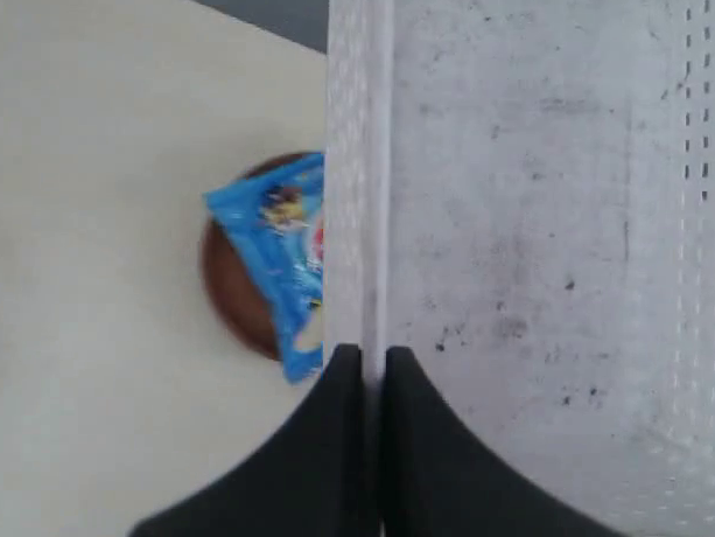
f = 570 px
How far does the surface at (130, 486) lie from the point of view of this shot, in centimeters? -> ~32.7 cm
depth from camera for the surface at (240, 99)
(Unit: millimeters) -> ~403 mm
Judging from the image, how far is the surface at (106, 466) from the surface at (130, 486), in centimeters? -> ~1.7 cm
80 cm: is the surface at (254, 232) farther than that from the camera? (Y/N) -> N
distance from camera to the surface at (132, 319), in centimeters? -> ~34.9 cm
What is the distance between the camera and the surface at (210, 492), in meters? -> ~0.066 m
